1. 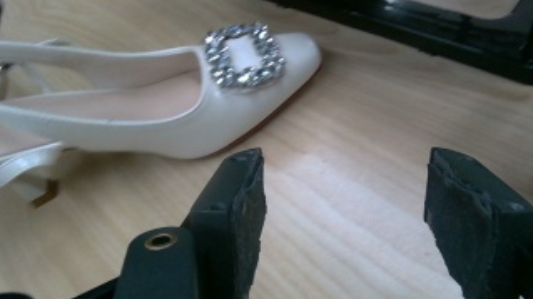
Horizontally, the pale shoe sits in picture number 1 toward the left.
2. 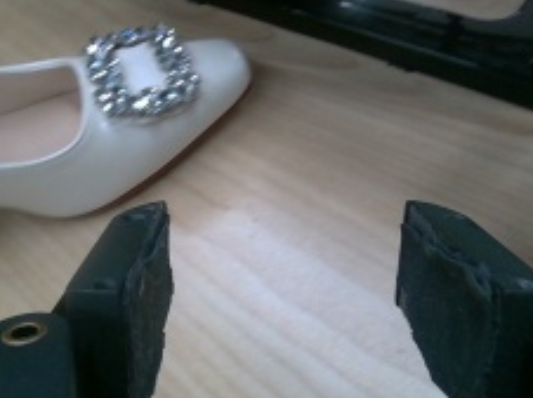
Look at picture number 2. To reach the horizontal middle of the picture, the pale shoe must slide right.
